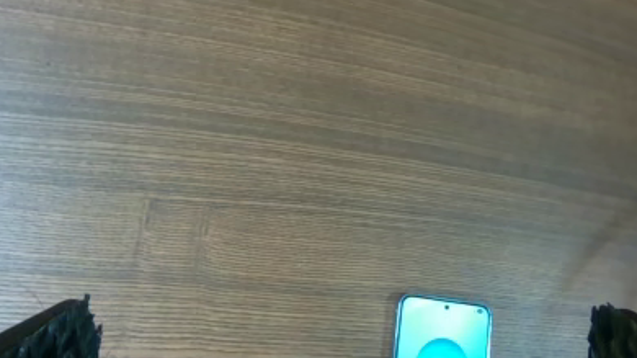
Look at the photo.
For alignment with the phone at (441,347), is a rightward move of the end effector required? (yes/no)

yes

What's the approach distance from the fingertips to the phone at (441,347)?

0.192 m

Operator here: in the gripper camera, should I jog up or down to aim at the phone at (441,347)?

down

